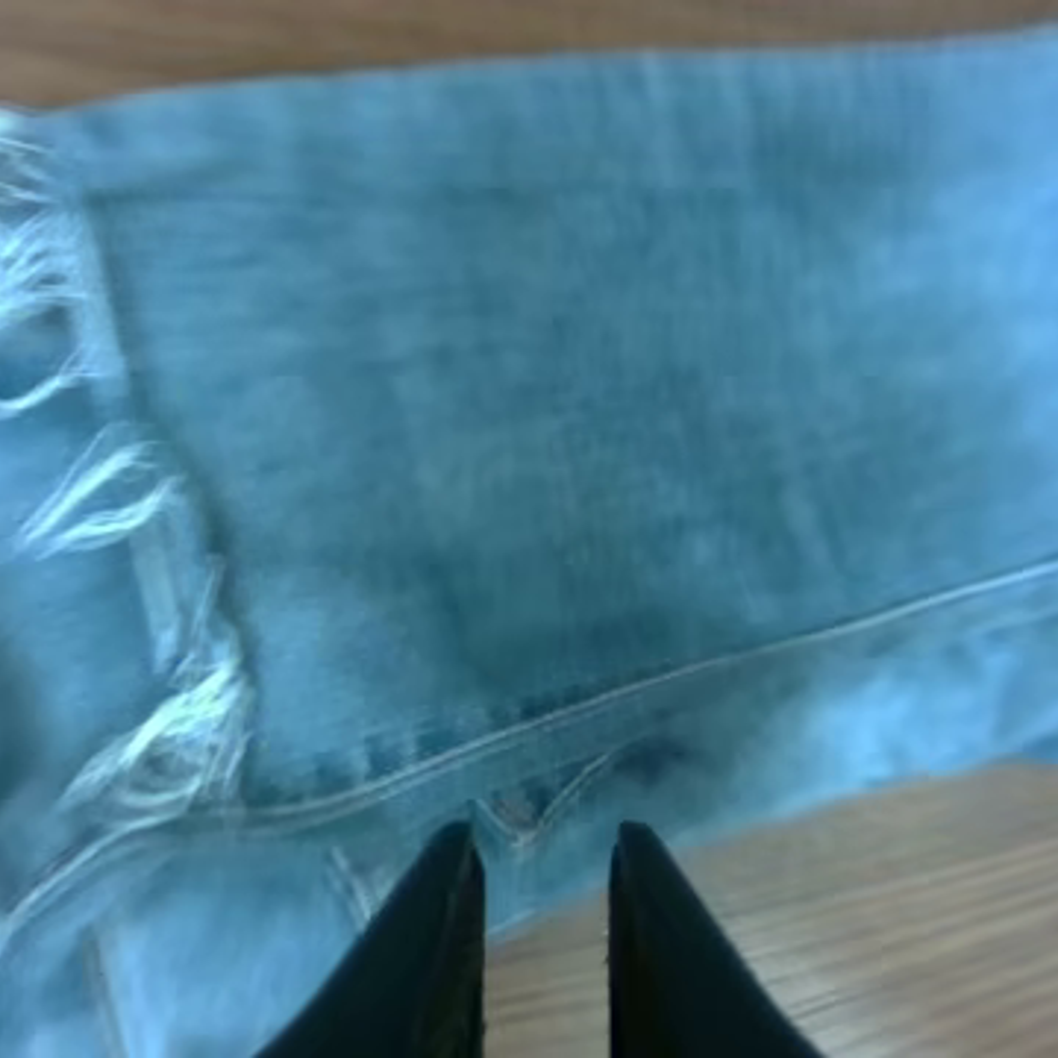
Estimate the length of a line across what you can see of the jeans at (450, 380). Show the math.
Actual size ≈ 21.7 cm
Opposite edges: (422, 72), (500, 930)
Size in the image = √((500 − 422)² + (930 − 72)²) = 862 px
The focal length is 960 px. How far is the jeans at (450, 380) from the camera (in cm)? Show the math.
Depth = focal length × actual size / size in the image = 960 × 21.7 / 862 = 24.2 cm
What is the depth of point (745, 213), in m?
0.285
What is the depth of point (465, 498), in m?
0.240
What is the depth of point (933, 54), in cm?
32.6
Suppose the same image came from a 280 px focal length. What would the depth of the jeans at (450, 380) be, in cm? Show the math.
Depth = focal length × actual size / size in the image = 280 × 21.7 / 862 = 7.0 cm
